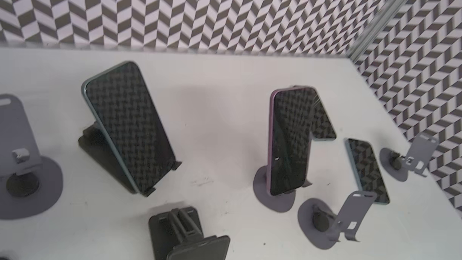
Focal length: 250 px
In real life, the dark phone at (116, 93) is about 6 inches long.
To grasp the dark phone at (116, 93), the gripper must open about 3 inches.
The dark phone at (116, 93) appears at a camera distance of 11 inches.
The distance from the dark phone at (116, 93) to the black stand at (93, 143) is 5 inches.
